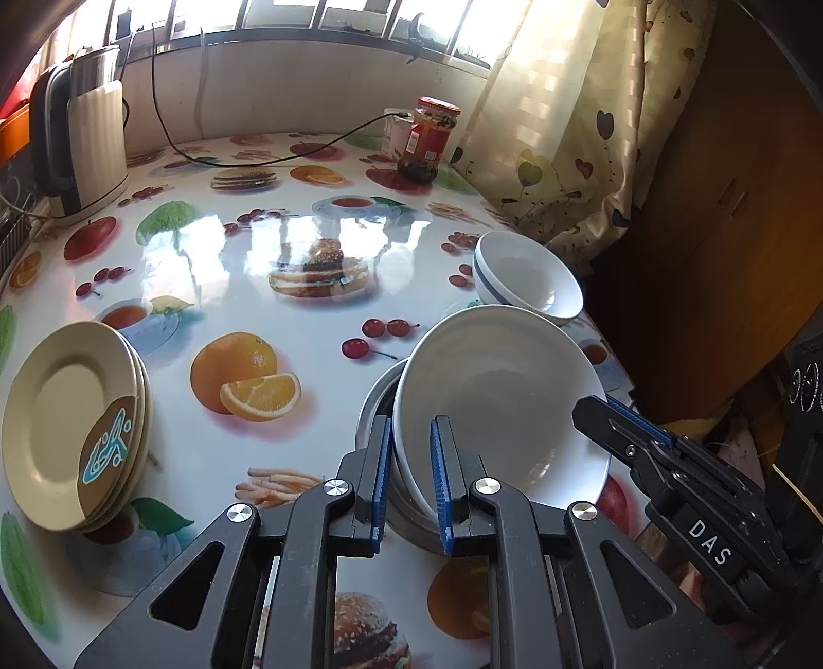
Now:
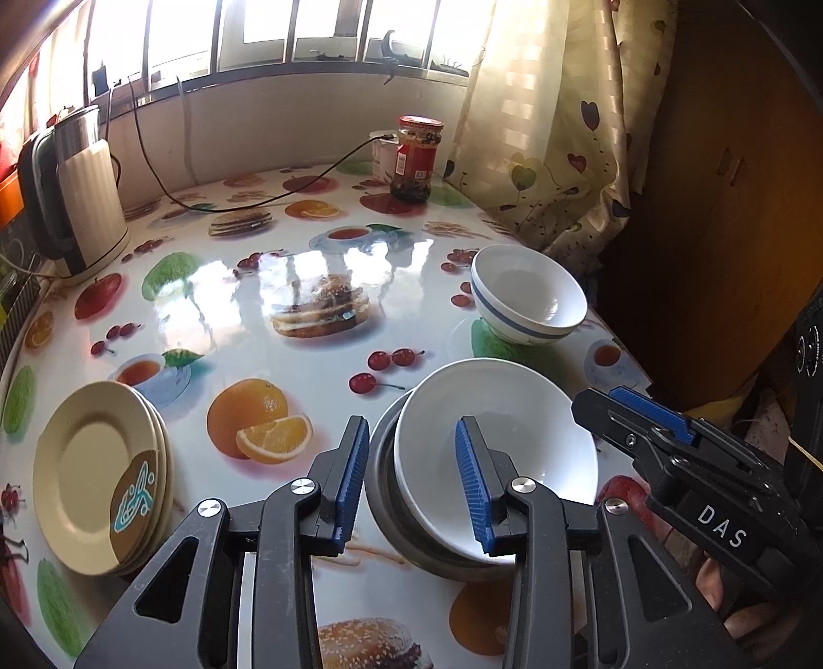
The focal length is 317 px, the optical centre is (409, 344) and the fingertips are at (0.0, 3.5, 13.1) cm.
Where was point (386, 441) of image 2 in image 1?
[379, 407]
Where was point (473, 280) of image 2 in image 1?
[476, 260]
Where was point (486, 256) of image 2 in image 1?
[489, 240]
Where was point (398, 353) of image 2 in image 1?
[394, 323]
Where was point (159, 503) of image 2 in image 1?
[133, 454]
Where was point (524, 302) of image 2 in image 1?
[523, 289]
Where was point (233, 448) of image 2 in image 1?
[216, 402]
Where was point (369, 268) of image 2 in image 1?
[361, 240]
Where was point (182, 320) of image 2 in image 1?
[174, 269]
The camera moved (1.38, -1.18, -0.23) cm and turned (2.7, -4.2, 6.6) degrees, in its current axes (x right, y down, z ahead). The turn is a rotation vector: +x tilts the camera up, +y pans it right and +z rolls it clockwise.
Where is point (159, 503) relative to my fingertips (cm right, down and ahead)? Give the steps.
In image 1: (133, 454)
Lens distortion: too large to triangulate
Estimated depth: about 12.3 cm
Right of the camera: about -14.6 cm
Down from the camera: about 9.2 cm
From the fingertips = (right, down, depth) - fingertips = (-14.6, 9.2, 12.3) - (0.0, 3.5, 13.1) = (-14.6, 5.7, -0.8) cm
Would closing now pinch that exact spot? no
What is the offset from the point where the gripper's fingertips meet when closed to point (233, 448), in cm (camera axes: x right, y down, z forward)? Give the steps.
In image 1: (216, 402)
Lens distortion: too large to triangulate
Estimated depth: about 18.3 cm
Right of the camera: about -11.9 cm
Down from the camera: about 7.0 cm
From the fingertips = (right, down, depth) - fingertips = (-11.9, 7.0, 18.3) - (0.0, 3.5, 13.1) = (-11.9, 3.5, 5.2) cm
Would closing now pinch that exact spot? no
